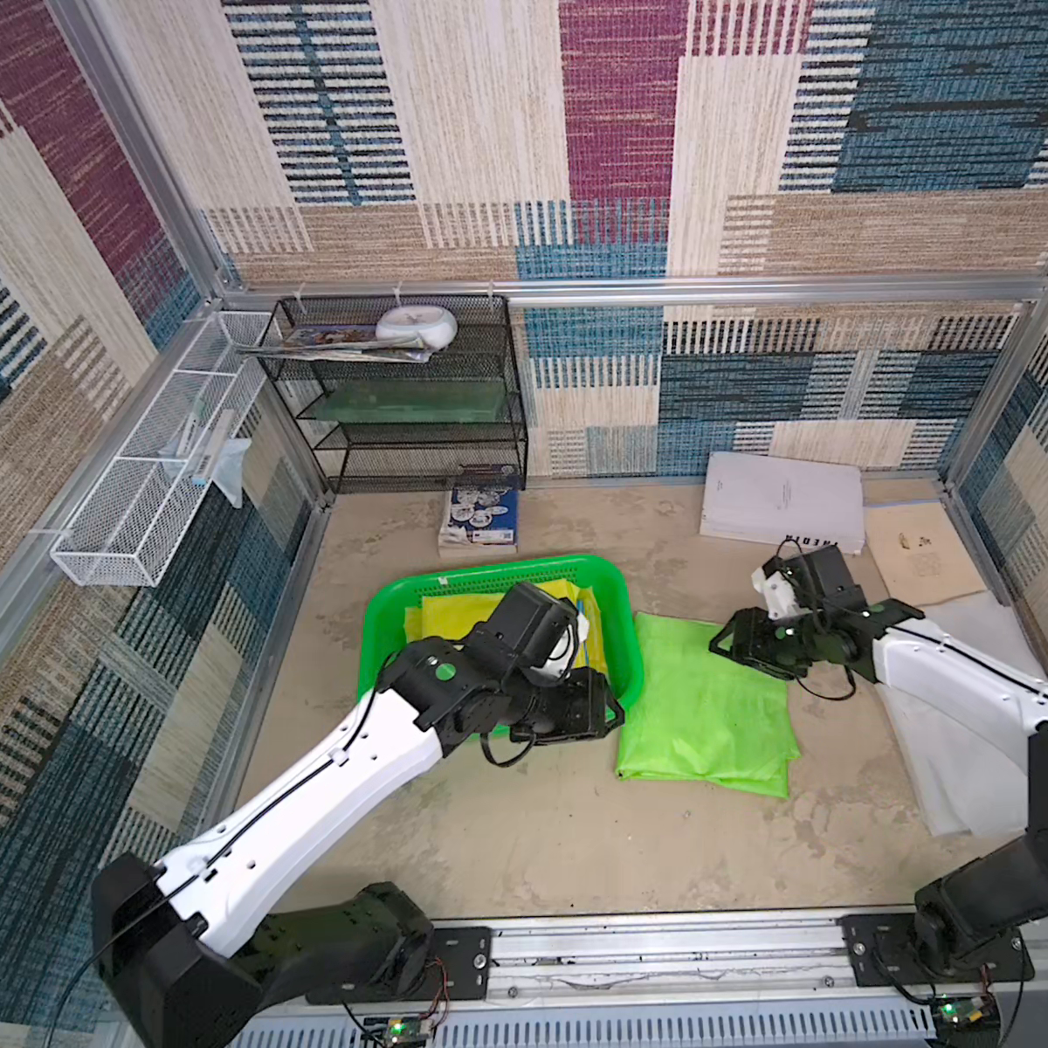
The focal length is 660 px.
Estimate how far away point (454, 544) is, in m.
1.094
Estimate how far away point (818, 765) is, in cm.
89.7
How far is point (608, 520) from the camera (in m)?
1.179
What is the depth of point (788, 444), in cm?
122.0
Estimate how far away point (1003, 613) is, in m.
1.004
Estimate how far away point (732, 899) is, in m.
0.793
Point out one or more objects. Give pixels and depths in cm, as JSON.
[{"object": "black wire mesh shelf", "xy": [427, 390], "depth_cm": 108.4}, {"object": "magazines on shelf", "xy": [359, 346], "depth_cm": 80.7}, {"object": "white round object on shelf", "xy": [434, 327], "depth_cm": 89.9}, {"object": "beige paper booklet", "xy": [918, 559], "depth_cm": 111.2}]
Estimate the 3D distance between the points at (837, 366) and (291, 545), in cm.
99.0
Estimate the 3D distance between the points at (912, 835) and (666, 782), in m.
0.312
